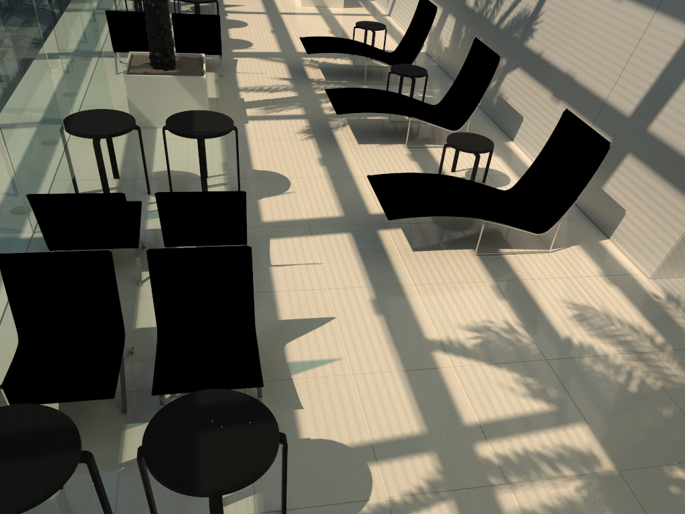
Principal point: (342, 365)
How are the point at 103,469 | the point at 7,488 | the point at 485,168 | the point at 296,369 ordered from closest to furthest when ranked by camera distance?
the point at 7,488 → the point at 103,469 → the point at 296,369 → the point at 485,168

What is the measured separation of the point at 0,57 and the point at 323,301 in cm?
318

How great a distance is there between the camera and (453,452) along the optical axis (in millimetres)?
3997

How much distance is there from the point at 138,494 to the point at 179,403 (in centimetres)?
84

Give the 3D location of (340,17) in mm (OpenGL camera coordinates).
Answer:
(-37, 7717, -12944)

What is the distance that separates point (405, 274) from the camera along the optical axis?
557 centimetres

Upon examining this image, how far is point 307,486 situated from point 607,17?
6.56 metres

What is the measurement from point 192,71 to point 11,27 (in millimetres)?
3388

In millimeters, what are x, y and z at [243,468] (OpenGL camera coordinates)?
(-477, -499, -2821)

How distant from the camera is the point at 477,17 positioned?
958 cm

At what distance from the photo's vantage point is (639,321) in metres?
5.30

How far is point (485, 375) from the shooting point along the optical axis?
461 cm

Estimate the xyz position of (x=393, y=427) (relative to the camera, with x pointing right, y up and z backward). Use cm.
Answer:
(36, -44, -412)

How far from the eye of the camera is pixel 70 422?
2949 millimetres

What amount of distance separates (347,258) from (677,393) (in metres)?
3.10

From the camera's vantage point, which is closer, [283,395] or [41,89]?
[283,395]

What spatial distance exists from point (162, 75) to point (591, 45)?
5.23 meters

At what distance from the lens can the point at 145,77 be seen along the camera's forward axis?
7.25m

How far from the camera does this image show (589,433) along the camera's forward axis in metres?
4.23

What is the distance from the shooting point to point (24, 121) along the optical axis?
493cm

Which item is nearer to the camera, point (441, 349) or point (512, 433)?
point (512, 433)

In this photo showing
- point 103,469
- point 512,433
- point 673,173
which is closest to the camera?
point 103,469
